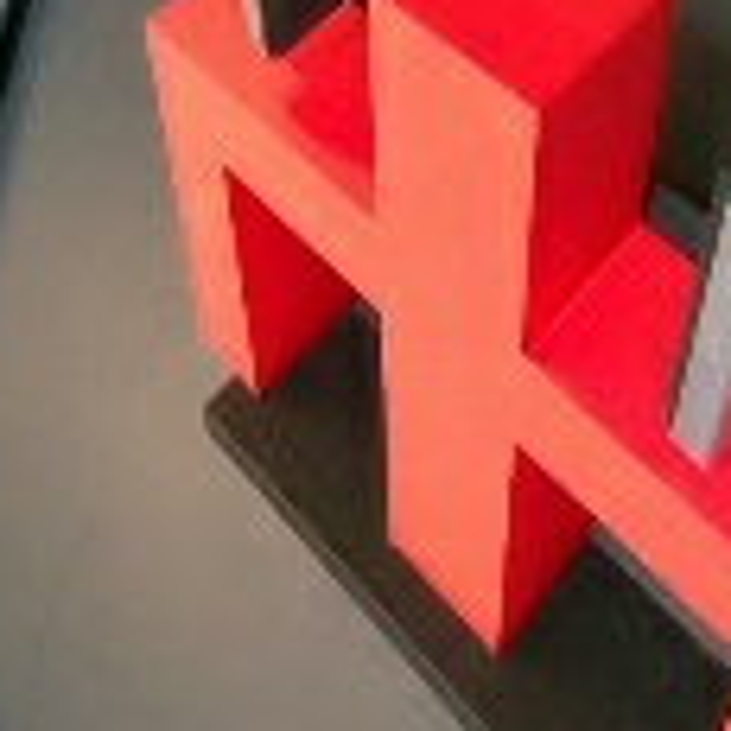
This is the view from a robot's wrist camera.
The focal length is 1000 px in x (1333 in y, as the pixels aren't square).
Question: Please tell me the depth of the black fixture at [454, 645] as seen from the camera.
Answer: Around 19.5 cm.

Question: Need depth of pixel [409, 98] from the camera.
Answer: Looks like 13.7 cm.

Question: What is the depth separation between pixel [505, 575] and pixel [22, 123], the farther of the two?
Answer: That's about 15.1 cm.

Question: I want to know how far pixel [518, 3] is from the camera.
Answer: Looks like 13.1 cm.

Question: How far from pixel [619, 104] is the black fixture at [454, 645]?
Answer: 9.3 cm

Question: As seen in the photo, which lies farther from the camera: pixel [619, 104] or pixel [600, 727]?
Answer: Looks like pixel [600, 727].

